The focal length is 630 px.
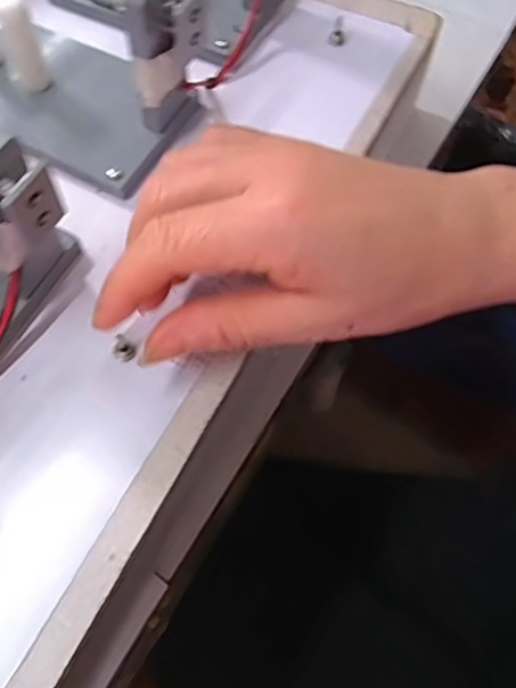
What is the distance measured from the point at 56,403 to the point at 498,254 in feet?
0.545

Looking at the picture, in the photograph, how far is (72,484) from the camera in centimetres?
23.1

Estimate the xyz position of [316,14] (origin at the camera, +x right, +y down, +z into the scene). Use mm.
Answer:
(33, -182, 332)

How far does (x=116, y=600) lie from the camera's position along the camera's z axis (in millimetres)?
274

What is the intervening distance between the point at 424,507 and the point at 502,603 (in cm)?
7.5

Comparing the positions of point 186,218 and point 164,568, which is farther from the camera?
point 164,568

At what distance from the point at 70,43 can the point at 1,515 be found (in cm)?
22.6

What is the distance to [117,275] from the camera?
0.214 meters

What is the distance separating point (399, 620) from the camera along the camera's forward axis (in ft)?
1.519

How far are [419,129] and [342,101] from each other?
10.6cm

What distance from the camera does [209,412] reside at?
0.797 feet

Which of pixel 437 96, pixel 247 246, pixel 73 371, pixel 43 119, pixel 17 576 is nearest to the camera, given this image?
pixel 247 246

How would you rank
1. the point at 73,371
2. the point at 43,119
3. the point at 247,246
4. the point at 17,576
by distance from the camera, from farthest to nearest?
the point at 43,119
the point at 73,371
the point at 17,576
the point at 247,246

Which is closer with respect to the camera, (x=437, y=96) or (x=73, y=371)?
(x=73, y=371)

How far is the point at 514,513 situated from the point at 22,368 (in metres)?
0.389

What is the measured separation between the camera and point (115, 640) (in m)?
0.271

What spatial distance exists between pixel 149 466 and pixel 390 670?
10.95 inches

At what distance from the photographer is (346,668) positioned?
1.431ft

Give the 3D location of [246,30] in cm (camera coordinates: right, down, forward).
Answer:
(-0.6, -16.4, 31.2)

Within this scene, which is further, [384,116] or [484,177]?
[384,116]

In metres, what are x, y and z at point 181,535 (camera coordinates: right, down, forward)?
(-0.035, 0.083, 0.296)

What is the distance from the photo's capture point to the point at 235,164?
21.5 cm

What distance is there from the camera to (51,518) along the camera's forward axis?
0.227 meters
